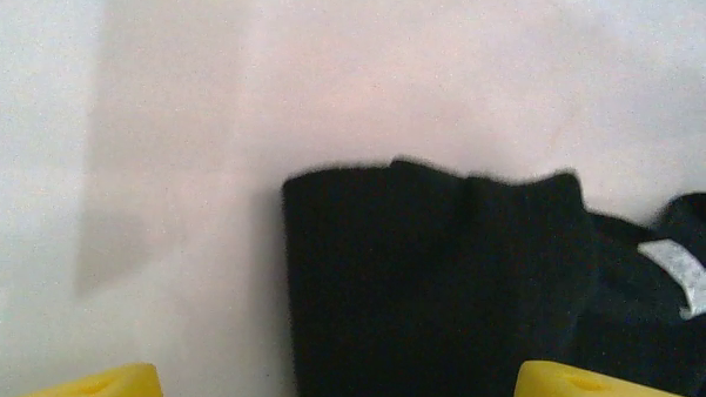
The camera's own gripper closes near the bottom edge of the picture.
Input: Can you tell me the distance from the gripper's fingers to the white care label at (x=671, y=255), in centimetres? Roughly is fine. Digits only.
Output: 14
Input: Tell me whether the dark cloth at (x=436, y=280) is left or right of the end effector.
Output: right
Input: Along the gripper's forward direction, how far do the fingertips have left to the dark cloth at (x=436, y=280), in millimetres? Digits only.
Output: 32
